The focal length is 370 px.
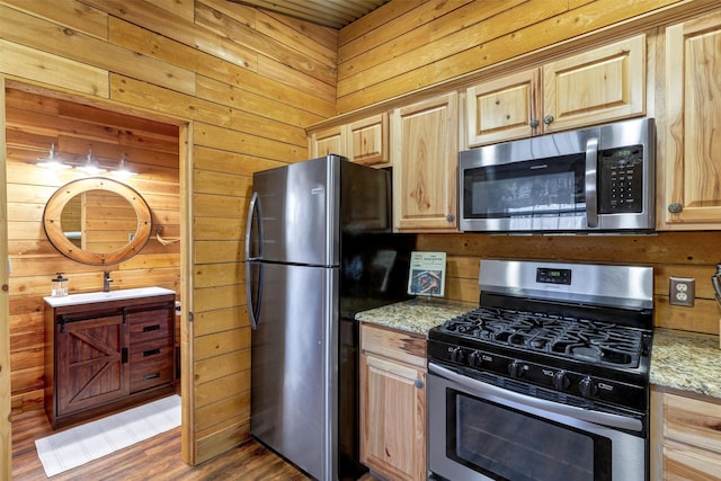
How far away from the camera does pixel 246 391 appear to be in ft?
7.93

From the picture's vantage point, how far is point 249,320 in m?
2.36

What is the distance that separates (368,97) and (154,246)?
92.1 inches

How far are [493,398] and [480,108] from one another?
1335 mm

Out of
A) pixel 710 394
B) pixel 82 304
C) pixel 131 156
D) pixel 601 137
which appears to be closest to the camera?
pixel 710 394

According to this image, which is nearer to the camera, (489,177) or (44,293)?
(489,177)

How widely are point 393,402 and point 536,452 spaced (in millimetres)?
668

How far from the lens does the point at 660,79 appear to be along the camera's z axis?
1.39 m

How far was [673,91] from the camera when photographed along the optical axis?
1354 millimetres

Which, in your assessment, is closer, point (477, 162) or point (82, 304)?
point (477, 162)

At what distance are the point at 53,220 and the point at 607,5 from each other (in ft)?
12.8

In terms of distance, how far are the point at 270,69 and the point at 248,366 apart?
2.01 meters

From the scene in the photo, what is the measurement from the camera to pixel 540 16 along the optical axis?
2.02 metres

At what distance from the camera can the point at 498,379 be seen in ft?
4.72

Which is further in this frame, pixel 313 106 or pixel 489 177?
pixel 313 106

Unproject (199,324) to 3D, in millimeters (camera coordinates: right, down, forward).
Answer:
(-952, 501, 2188)

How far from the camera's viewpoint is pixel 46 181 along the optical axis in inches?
113

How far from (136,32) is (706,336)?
303cm

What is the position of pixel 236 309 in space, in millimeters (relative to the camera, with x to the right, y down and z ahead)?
(-795, 439, 2357)

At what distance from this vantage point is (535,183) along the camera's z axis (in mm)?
1653

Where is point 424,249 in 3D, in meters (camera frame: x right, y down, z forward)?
(0.42, 0.06, 2.41)

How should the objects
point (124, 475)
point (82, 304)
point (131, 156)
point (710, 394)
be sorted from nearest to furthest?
point (710, 394), point (124, 475), point (82, 304), point (131, 156)

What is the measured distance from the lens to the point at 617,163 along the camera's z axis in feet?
4.72
